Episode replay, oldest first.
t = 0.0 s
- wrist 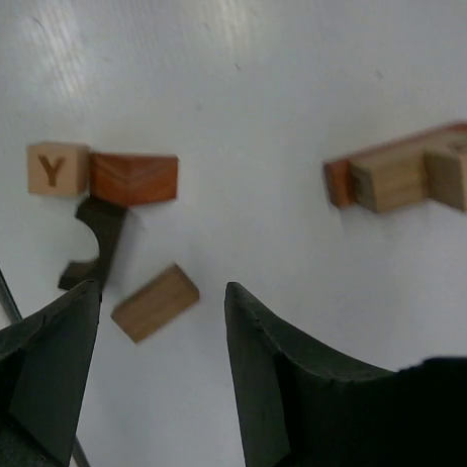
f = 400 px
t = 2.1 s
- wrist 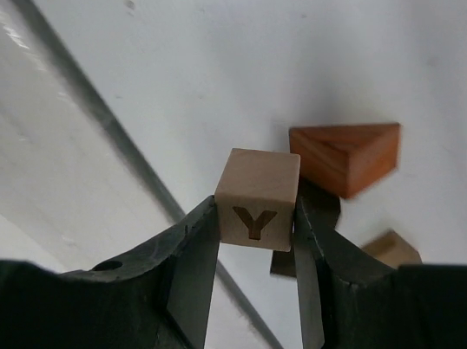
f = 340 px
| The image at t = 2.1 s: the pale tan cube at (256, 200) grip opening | 1.2 inches |
